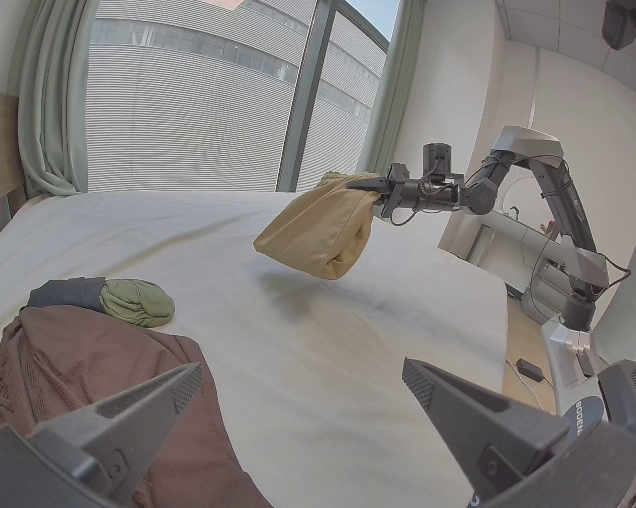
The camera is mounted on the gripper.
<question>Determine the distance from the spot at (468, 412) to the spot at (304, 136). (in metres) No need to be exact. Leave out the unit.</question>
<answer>1.7</answer>
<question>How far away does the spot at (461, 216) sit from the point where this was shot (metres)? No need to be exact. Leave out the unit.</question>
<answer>2.1</answer>
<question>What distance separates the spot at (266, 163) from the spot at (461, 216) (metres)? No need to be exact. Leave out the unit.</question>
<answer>2.1</answer>
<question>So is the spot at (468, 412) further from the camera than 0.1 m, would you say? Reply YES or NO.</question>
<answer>NO</answer>
